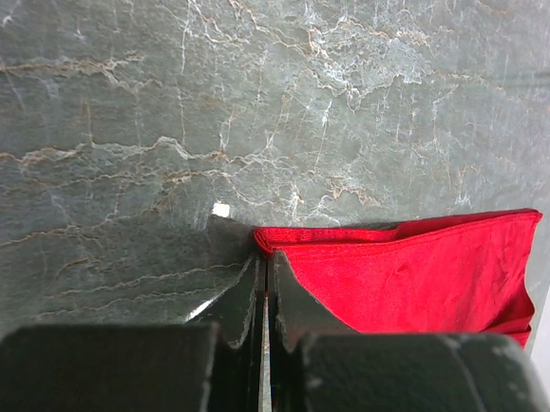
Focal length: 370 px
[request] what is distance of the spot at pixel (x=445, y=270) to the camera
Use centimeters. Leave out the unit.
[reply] 28.6
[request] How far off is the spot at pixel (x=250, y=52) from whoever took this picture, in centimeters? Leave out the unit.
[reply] 13.4
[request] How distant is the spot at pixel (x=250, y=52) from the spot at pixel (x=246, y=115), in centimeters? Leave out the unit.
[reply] 2.2
